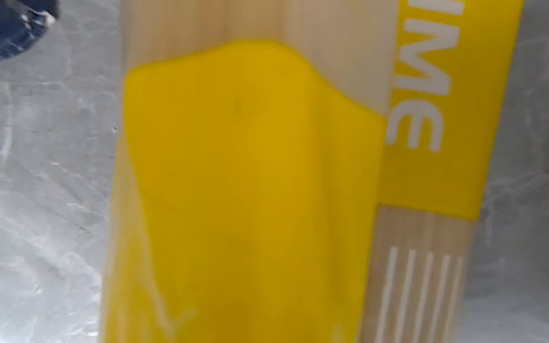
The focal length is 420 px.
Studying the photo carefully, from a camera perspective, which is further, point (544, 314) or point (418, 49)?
point (544, 314)

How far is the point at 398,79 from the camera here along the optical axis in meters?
0.126

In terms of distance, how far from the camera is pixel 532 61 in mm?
162

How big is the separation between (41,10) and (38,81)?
0.075 ft

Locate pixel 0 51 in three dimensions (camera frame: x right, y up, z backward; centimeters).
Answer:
(-9.7, 4.0, -14.2)

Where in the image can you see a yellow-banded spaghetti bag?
(231, 265)

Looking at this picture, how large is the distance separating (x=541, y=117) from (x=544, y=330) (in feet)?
0.223

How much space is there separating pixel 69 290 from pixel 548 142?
0.579 feet

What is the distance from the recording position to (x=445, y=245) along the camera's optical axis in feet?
0.424

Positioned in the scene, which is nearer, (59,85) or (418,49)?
(418,49)

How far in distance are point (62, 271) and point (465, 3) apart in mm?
154

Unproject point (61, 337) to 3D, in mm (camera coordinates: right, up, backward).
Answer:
(-83, -60, -146)

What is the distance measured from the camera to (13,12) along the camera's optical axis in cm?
13.4

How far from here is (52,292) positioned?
14.7 cm

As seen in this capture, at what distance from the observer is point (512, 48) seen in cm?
14.1

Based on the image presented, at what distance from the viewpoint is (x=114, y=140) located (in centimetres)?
15.3

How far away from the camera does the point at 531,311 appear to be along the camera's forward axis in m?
0.155
